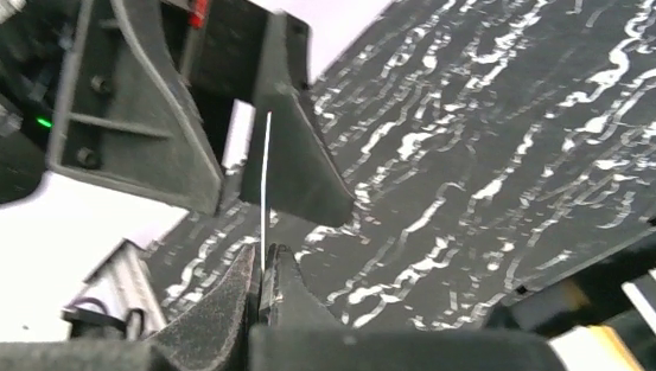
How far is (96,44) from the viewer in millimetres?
200

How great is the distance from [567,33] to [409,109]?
0.614 ft

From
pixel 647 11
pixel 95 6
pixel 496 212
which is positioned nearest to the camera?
pixel 95 6

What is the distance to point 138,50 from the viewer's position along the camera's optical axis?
188mm

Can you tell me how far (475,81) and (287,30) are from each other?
401 millimetres

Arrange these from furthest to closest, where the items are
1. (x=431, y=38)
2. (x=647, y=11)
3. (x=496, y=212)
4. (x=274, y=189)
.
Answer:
(x=431, y=38) → (x=647, y=11) → (x=496, y=212) → (x=274, y=189)

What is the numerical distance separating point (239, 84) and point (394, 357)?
0.775ft

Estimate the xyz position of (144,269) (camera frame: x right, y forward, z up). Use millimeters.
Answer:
(-271, 738, -124)

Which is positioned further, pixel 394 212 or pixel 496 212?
pixel 394 212

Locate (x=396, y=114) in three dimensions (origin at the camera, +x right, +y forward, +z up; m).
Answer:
(0.084, 0.649, 0.088)

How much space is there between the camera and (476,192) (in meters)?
0.511

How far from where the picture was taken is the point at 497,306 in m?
0.350

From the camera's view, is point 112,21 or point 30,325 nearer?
point 112,21

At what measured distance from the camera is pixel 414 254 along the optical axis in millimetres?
504

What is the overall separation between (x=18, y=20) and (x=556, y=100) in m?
0.476

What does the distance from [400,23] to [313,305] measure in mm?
736

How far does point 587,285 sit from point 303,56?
0.237 metres

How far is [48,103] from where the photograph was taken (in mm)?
284

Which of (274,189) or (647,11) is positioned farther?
(647,11)

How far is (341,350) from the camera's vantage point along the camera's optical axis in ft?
0.108

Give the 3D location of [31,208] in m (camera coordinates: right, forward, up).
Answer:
(-0.428, 0.709, -0.032)

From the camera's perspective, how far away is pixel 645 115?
0.468 m

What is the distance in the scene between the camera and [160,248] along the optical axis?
74.9cm
